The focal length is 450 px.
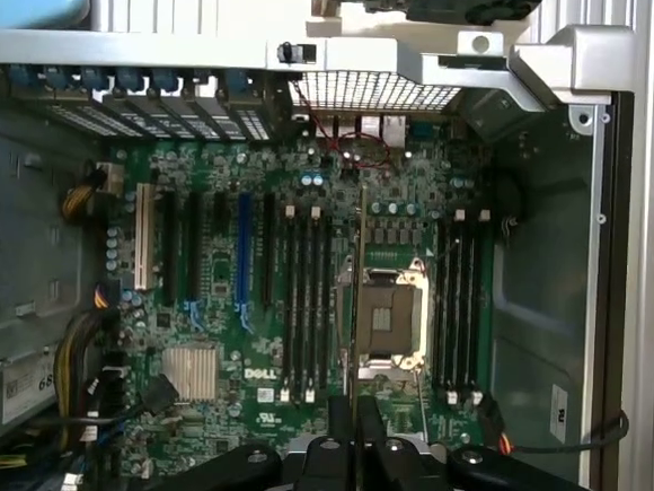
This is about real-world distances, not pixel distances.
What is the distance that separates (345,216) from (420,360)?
13.6cm

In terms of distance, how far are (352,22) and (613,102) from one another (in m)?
0.226

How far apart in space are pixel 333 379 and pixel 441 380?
91 millimetres

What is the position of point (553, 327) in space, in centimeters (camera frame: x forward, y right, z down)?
(27.7, 14.0, 5.1)

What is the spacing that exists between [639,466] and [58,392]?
1.583ft

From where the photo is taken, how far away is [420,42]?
14.98 inches

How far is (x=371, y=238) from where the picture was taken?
0.369 meters

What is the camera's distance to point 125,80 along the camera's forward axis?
0.247 metres

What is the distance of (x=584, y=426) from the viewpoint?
0.225 m

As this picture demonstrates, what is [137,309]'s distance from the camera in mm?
370

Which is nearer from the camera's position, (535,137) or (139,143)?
(535,137)

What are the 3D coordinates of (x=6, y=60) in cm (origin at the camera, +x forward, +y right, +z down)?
(21.6, -16.0, -9.3)

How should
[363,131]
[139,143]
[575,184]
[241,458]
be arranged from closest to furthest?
[241,458], [575,184], [363,131], [139,143]

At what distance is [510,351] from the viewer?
340mm

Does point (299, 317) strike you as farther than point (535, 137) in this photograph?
Yes

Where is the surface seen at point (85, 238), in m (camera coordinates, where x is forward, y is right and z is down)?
(0.347, -0.192, -0.005)

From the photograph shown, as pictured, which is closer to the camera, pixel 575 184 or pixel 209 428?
pixel 575 184

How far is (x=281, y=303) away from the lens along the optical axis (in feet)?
1.225

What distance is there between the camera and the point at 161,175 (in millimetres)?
368

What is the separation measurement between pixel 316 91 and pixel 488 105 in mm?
112

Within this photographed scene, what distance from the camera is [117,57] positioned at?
0.217 m

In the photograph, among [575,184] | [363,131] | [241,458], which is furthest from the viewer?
[363,131]

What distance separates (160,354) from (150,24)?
0.943 feet
